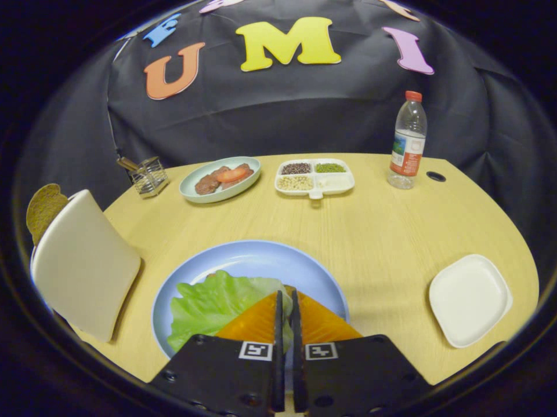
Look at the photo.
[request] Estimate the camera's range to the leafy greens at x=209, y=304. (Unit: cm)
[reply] 14 centimetres
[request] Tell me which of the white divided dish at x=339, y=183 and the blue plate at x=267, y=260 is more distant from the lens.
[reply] the white divided dish
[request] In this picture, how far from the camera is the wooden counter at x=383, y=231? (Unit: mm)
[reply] 242 millimetres
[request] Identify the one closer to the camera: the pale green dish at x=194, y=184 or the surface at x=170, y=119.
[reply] the pale green dish at x=194, y=184
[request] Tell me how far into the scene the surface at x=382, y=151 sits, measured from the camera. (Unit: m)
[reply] 0.62 metres
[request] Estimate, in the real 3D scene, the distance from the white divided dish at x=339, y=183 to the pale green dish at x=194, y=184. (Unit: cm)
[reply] 36 centimetres
